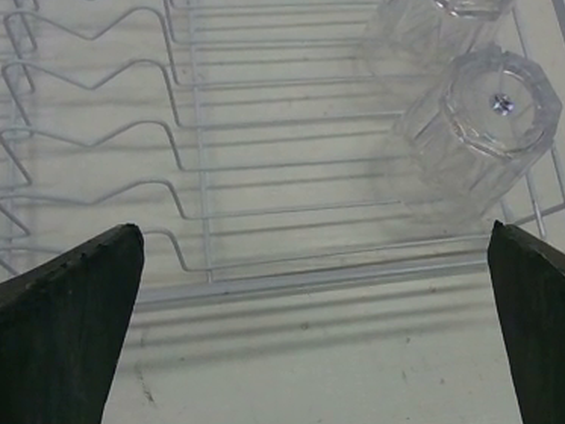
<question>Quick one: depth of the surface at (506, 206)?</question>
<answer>0.394 m</answer>
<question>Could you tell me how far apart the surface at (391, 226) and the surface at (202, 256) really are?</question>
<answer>0.124 m</answer>
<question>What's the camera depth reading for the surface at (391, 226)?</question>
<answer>0.390 m</answer>
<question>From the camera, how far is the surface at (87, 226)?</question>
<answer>0.380 m</answer>
